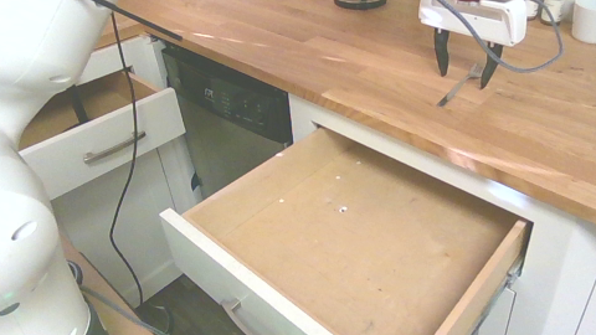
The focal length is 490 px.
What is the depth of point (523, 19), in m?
0.777
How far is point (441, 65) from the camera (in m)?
0.919
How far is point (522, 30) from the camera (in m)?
0.783
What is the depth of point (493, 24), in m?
0.798
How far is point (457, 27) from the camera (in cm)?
85.1
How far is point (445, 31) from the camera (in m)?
0.882
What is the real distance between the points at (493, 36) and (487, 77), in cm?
8.1
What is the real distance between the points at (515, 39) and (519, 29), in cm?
1.6
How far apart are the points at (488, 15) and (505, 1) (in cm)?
4.6
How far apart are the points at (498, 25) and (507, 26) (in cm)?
1.6
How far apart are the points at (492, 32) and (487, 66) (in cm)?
6.6
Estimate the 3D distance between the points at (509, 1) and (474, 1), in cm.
6.1
